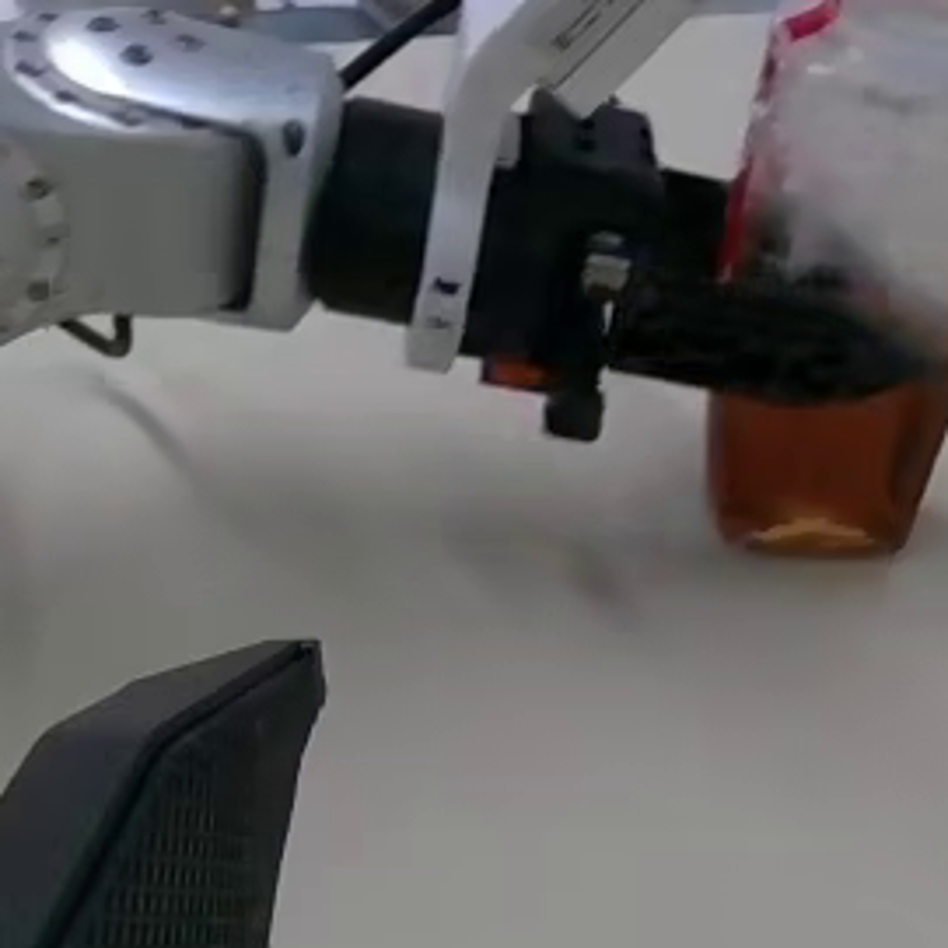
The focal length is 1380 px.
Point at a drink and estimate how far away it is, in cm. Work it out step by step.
Location: (827, 456)
Edge pixels: (707, 486), (936, 458)
Span in pixels = sqrt((936 - 707)^2 + (486 - 458)^2) = 231 px
Physical span ≈ 6.0 cm
Depth = focal length * physical span / span in pixels = 1380 * 6.0 / 231 = 35.8 cm
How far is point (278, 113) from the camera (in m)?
0.30
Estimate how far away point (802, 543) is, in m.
0.37
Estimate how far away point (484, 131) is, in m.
0.30
